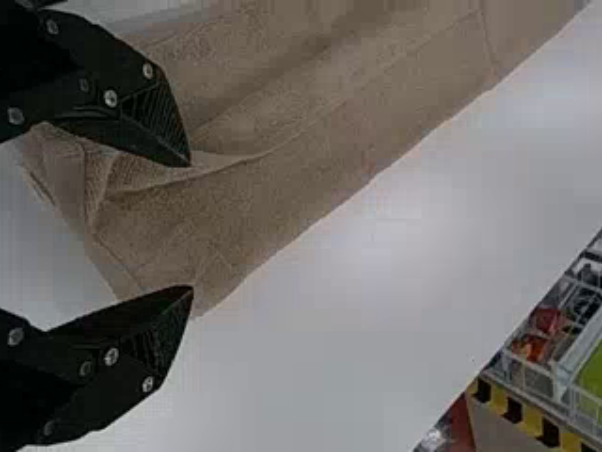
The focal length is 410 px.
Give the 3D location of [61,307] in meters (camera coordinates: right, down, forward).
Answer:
(-0.146, 0.050, 0.262)

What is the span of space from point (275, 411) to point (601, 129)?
0.667m

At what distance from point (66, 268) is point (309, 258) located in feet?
0.589

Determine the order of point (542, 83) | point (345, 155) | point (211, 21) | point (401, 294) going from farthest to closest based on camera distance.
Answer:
point (542, 83) → point (401, 294) → point (345, 155) → point (211, 21)

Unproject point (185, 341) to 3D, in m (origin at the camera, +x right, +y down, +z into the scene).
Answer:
(-0.085, 0.086, 0.313)

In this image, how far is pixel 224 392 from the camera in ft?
1.137

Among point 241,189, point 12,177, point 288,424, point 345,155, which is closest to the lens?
point 12,177

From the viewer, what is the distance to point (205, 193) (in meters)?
0.284

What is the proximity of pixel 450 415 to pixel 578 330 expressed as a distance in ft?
2.828

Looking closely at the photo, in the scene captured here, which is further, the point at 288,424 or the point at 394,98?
the point at 288,424

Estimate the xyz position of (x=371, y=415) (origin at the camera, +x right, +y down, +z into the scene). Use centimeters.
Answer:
(8.3, 22.2, 47.3)

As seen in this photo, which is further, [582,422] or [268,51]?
[582,422]

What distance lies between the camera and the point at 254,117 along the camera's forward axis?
0.940ft

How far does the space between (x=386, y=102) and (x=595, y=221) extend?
0.619 m

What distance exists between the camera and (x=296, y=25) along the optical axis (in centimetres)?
29.3

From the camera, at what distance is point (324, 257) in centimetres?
36.9

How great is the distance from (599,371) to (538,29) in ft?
4.833

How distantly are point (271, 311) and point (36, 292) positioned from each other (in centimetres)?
16.7

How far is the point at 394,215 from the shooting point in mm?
406

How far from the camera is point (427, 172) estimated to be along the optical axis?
417mm

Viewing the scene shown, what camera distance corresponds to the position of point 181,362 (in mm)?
316

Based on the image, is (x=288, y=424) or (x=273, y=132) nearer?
(x=273, y=132)

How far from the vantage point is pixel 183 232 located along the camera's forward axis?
0.915ft
